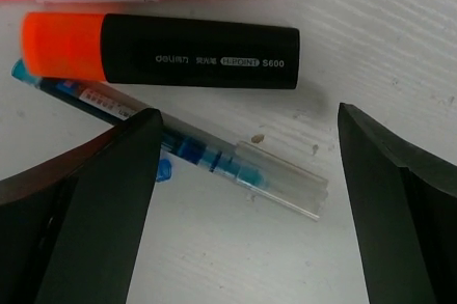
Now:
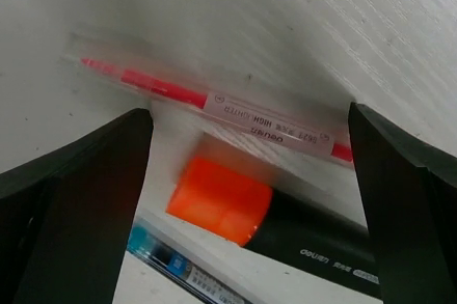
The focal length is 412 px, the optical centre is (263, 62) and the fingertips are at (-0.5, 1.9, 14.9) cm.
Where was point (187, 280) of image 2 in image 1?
[80, 97]
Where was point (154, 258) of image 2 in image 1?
[43, 83]
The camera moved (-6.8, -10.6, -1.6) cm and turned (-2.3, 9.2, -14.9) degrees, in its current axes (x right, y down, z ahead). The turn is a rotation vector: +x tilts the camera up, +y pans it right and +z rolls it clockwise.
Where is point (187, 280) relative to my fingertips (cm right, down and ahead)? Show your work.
Match in image 1: (80, 97)
Lens distortion: small
With the camera's turn undone = (80, 97) rotated by (2.3, -9.2, 14.9) degrees = (-6, 21)
Shift in y = 21 - 280 = -259 px
Pixels from centre = 21 - 62 = -41 px
Depth = (focal length * move down - pixels from centre * move ahead) / shift = (412 * (-10.6) - (-41) * (-1.6)) / (-259) = (-4367.2 - 65.6) / (-259) = -4432.8 / (-259) = 17.1 cm
Right of the camera ~ -3.2 cm
Down from the camera ~ 9.2 cm
From the fingertips = (right, down, depth) - fingertips = (-3.2, 9.2, 17.1) - (-0.5, 1.9, 14.9) = (-2.7, 7.3, 2.2) cm
Would closing now pinch that exact spot? no
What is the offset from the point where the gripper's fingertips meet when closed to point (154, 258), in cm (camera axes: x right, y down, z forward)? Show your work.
Match in image 1: (43, 83)
Lens distortion: small
With the camera's turn undone = (43, 83) rotated by (2.3, -9.2, 14.9) degrees = (-46, -5)
Shift in y = -5 - 258 = -263 px
Pixels from centre = -5 - 62 = -67 px
Depth = (focal length * move down - pixels from centre * move ahead) / shift = (412 * (-10.6) - (-67) * (-1.6)) / (-263) = (-4367.2 - 107.2) / (-263) = -4474.4 / (-263) = 17.0 cm
Right of the camera ~ -4.6 cm
Down from the camera ~ 8.2 cm
From the fingertips = (right, down, depth) - fingertips = (-4.6, 8.2, 17.0) - (-0.5, 1.9, 14.9) = (-4.1, 6.3, 2.1) cm
Would closing now pinch that exact spot? no
